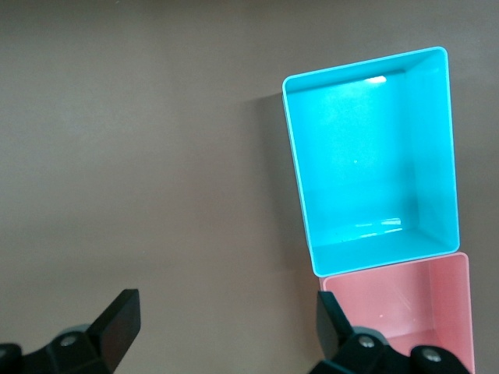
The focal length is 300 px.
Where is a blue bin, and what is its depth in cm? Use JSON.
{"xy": [369, 122], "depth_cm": 54.4}
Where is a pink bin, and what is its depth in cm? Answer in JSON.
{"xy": [416, 301], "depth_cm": 60.5}
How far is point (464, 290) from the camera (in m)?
0.51
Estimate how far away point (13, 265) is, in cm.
59.2
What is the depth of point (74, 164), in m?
0.56
